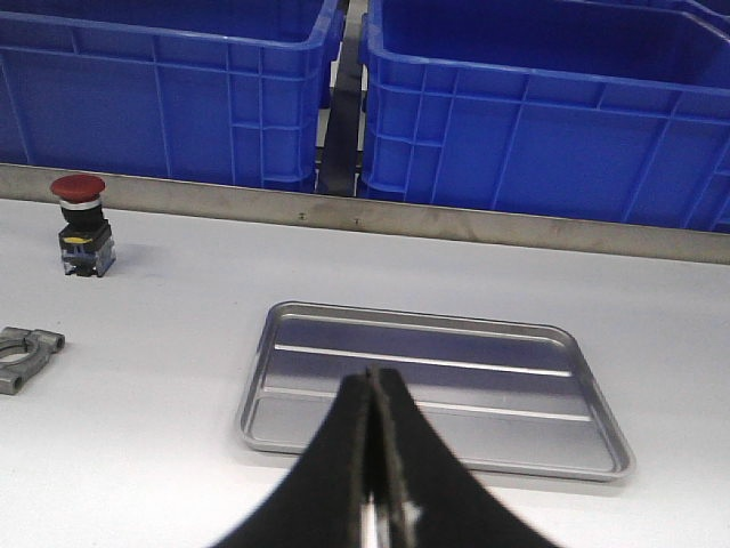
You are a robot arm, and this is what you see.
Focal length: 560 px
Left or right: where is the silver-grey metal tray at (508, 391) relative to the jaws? right
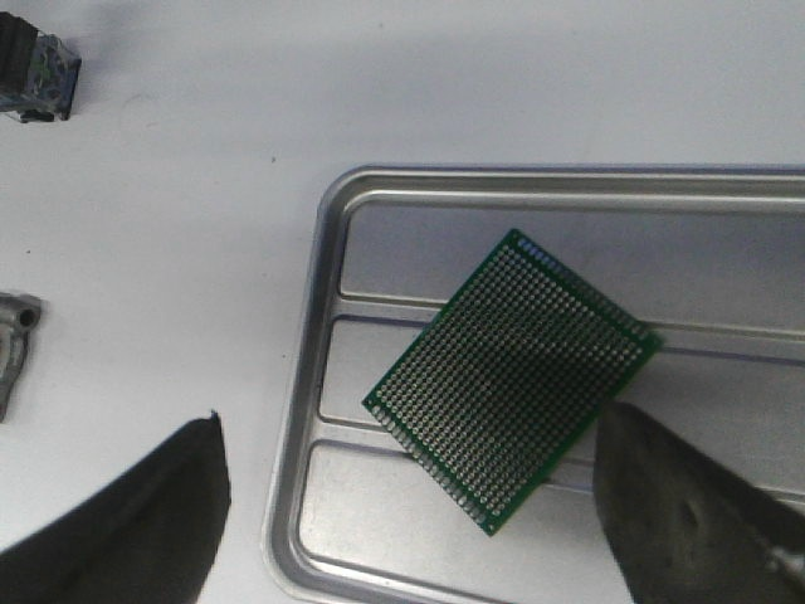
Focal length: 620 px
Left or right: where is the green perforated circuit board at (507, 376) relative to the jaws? right
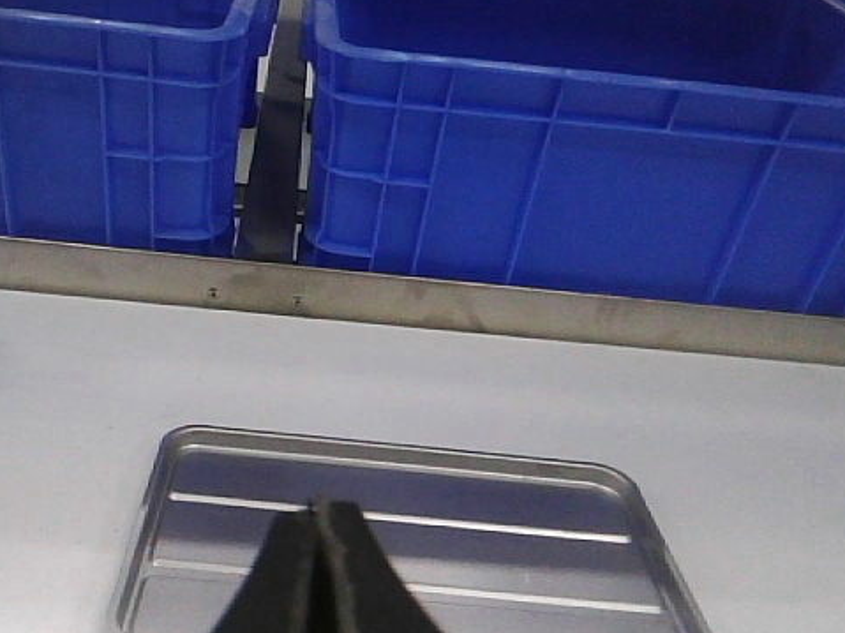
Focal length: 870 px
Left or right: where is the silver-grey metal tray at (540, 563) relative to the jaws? right
